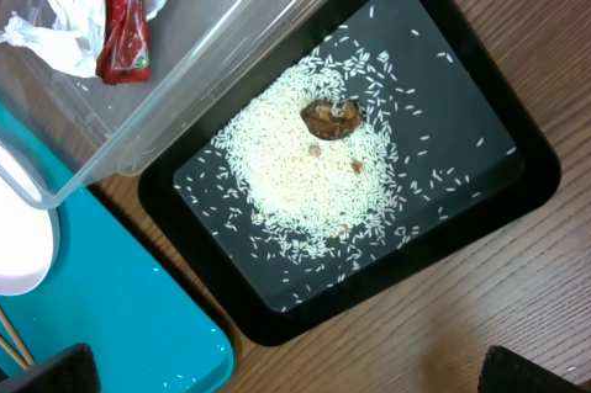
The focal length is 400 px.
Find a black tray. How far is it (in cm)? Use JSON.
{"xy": [516, 184], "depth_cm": 28.7}
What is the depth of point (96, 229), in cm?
40.8
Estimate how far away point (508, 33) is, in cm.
26.1
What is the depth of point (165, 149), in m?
0.349
